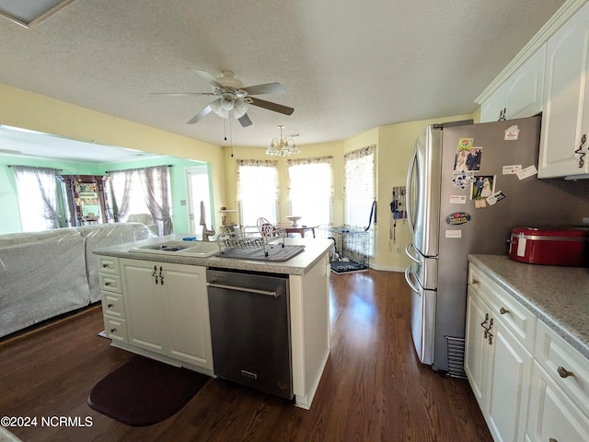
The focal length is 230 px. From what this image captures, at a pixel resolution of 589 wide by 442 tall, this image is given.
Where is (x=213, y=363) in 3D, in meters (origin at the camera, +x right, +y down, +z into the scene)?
(-0.59, 1.03, 1.67)

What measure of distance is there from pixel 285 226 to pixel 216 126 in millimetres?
2152

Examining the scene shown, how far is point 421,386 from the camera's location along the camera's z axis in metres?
1.61

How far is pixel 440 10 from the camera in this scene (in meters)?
1.46

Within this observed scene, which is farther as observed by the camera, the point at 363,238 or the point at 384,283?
the point at 363,238

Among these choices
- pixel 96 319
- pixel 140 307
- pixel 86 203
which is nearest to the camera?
pixel 140 307

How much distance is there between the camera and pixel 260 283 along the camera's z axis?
4.55ft

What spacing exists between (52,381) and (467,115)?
17.6ft

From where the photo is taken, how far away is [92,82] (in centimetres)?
224

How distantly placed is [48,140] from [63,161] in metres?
2.63

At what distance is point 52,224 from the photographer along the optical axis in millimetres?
5836

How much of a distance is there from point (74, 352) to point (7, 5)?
2.50m

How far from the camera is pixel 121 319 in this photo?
2.01 m

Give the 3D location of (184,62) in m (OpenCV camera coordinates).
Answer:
(-0.93, -1.34, 1.94)

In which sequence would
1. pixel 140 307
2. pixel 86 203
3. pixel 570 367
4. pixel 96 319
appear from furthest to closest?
1. pixel 86 203
2. pixel 96 319
3. pixel 140 307
4. pixel 570 367

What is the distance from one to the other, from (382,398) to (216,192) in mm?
4470

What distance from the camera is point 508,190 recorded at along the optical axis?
1.48 metres

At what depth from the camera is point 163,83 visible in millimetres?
2283

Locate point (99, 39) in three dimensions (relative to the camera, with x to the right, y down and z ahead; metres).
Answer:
(-1.40, -1.31, 1.66)

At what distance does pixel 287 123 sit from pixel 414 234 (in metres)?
2.53

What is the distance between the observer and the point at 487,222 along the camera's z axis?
1.52m

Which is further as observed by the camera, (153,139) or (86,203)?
(86,203)

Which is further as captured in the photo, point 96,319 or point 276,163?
point 276,163
